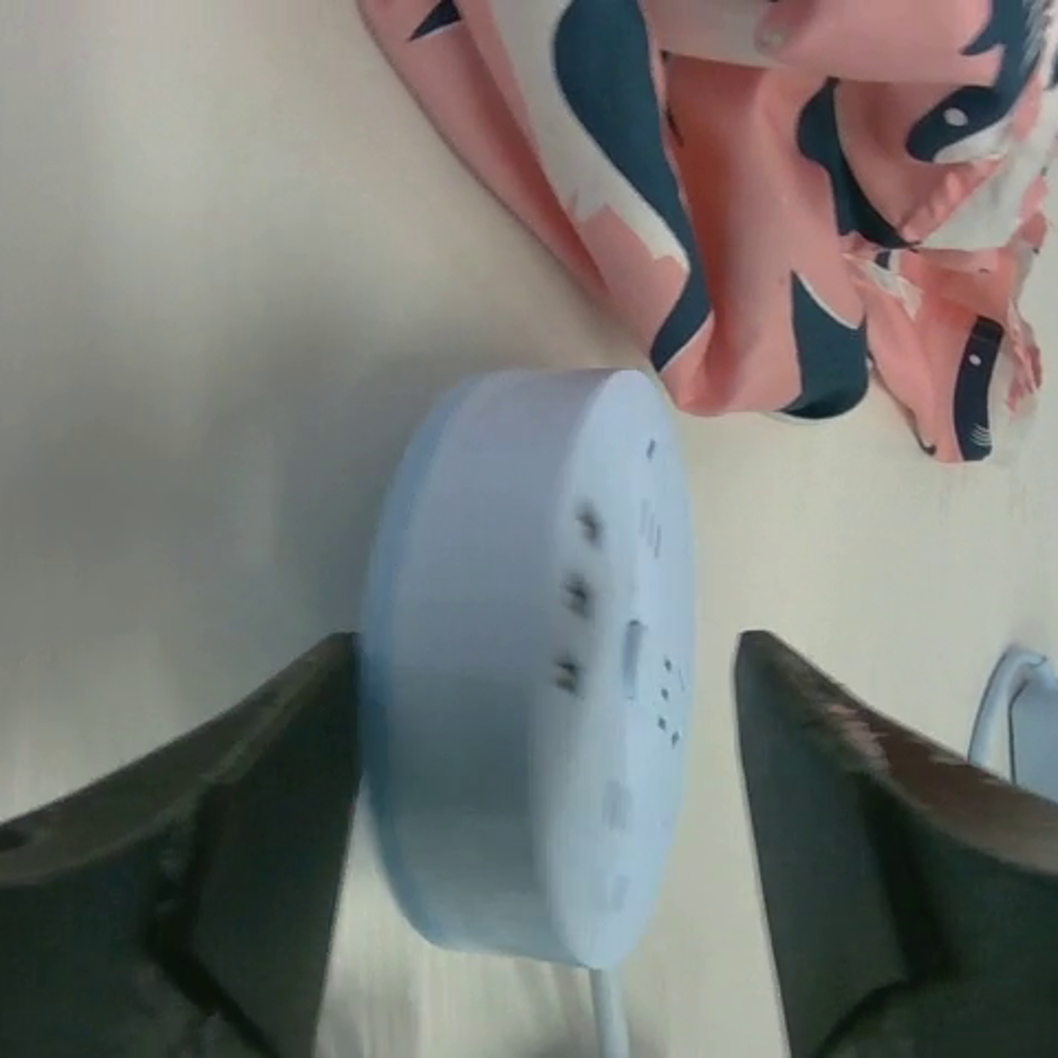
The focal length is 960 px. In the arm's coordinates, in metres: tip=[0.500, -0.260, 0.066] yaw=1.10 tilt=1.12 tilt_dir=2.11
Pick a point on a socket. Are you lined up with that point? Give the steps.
Socket: pixel (541, 684)
Where the gripper would land if it went straight down: (551, 651)
Offset right in the picture ~ -0.017 m
Offset up in the picture ~ -0.002 m
Picture right, in the arm's axes = (cos(yaw), sin(yaw)) = (cos(1.10), sin(1.10)) = (0.454, 0.891)
Picture up, in the arm's axes = (-sin(yaw), cos(yaw)) = (-0.891, 0.454)
Move = offset right * picture right + offset up * picture up = -0.017 * (0.454, 0.891) + (-0.002) * (-0.891, 0.454) = (-0.006, -0.016) m
New position = tip + move = (0.500, -0.260) + (-0.006, -0.016) = (0.494, -0.276) m
Distance to move = sqrt((-0.006)**2 + (-0.016)**2) = 0.017 m
Lined up (within 0.02 m)? 0.017 < 0.02, so yes
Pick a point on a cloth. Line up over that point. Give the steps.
Cloth: pixel (805, 199)
Where the gripper would land if it went straight down: (551, 651)
Offset right in the picture ~ 0.073 m
Offset up in the picture ~ 0.086 m
Picture right, in the arm's axes = (cos(yaw), sin(yaw)) = (cos(1.10), sin(1.10)) = (0.454, 0.891)
Picture up, in the arm's axes = (-sin(yaw), cos(yaw)) = (-0.891, 0.454)
Move = offset right * picture right + offset up * picture up = 0.073 * (0.454, 0.891) + 0.086 * (-0.891, 0.454) = (-0.043, 0.104) m
New position = tip + move = (0.500, -0.260) + (-0.043, 0.104) = (0.457, -0.156) m
Distance to move = sqrt((-0.043)**2 + 0.104**2) = 0.113 m
Lined up before moving (within 0.02 m)? 0.113 >= 0.02, so no
